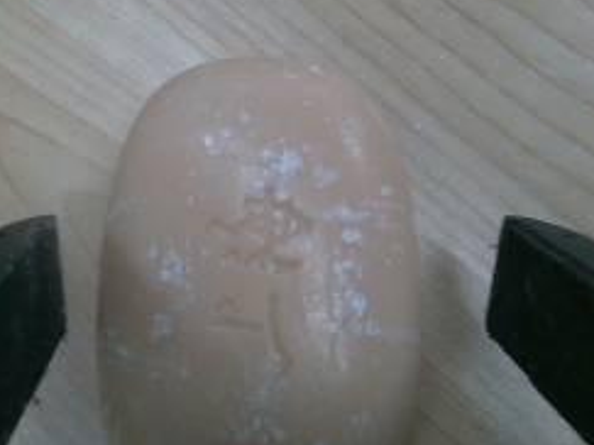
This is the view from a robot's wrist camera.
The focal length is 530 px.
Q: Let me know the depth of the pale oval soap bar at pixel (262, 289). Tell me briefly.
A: Somewhere near 9cm.
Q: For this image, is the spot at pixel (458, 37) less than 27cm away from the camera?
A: yes
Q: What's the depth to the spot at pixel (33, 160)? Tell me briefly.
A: About 12cm from the camera.
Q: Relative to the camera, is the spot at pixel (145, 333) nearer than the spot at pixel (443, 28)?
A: yes
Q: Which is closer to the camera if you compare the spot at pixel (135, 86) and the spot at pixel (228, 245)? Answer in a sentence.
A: The closer one is the spot at pixel (228, 245).
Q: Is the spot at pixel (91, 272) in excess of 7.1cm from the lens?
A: yes
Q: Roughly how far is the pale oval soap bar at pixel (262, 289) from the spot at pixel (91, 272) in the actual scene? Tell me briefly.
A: roughly 5cm
